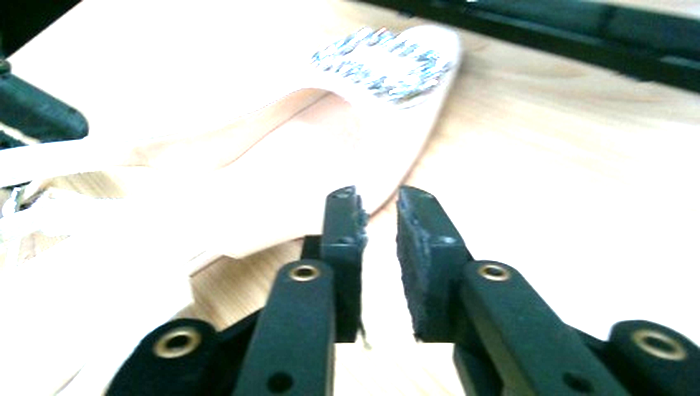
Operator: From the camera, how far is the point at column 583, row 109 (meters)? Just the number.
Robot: 0.162
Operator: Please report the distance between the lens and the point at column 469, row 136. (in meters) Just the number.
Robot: 0.172
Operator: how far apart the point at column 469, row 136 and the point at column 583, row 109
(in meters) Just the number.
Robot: 0.051
